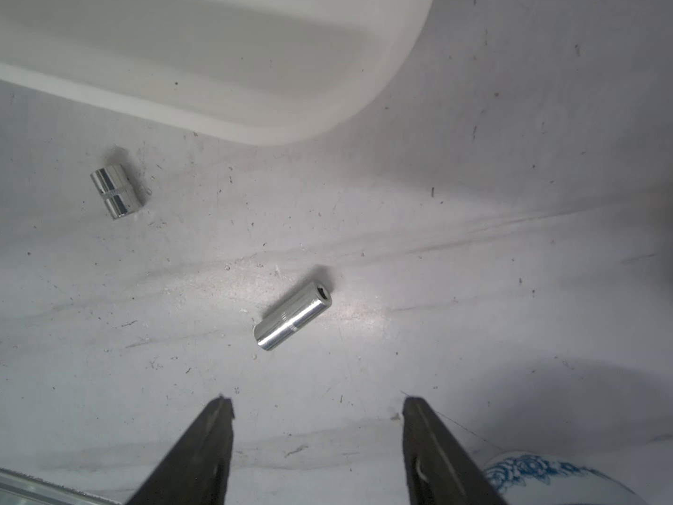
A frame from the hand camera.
Which horizontal direction in the frame leads the long socket at [293, 314] to the short socket at [117, 192]?
left
In image coordinates, is the short socket at [117, 192] located right or left of the white storage box at [221, 75]?
left
which way does the short socket at [117, 192] move in the image to get to the long socket at [293, 314], up or down?
down
To reach the white storage box at [221, 75] in this image, which way should the long socket at [293, 314] go vertically?
up
